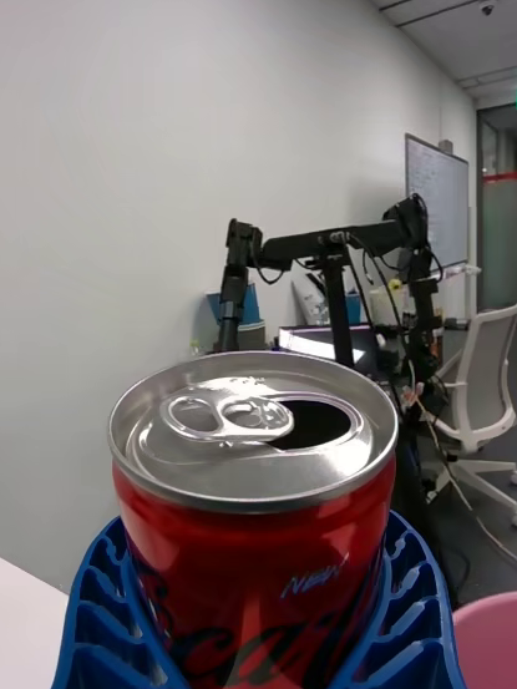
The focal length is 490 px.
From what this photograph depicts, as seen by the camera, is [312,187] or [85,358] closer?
[85,358]

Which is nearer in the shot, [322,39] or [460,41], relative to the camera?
[322,39]

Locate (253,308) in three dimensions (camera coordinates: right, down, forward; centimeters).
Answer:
(-1.9, -14.0, 191.1)

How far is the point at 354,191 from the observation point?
3.102 m

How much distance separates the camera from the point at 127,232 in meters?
1.644

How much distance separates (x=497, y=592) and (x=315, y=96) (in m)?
2.505

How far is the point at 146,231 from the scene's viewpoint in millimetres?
1710

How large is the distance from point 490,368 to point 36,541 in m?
1.883

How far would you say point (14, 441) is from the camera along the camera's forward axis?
1.336 metres

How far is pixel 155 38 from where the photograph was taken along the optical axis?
67.93 inches

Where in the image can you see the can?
(253, 546)

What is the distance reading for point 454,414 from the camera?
6.718 ft

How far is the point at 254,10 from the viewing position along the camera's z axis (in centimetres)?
221.4

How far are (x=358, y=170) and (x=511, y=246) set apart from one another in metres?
3.988

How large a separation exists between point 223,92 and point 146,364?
46.85 inches

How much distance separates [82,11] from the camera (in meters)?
1.490

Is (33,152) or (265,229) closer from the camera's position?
(33,152)

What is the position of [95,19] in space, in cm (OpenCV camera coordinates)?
(-51.3, -102.4, 152.8)
